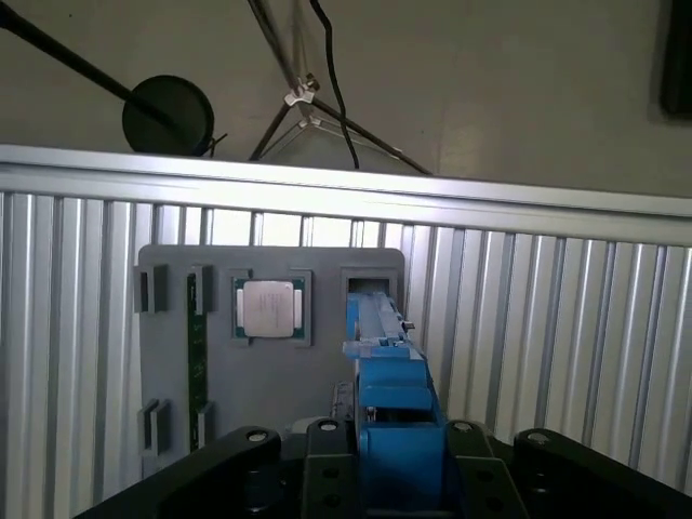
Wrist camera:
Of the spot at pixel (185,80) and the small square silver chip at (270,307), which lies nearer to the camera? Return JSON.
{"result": "small square silver chip at (270,307)"}

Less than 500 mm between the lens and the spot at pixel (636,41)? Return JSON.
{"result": false}

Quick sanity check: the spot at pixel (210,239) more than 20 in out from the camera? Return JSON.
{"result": false}

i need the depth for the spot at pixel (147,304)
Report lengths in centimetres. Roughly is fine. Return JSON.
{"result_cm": 31}

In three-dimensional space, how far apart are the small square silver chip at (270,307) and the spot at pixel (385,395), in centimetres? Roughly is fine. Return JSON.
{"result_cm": 20}

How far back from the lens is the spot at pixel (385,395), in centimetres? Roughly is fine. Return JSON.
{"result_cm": 12}

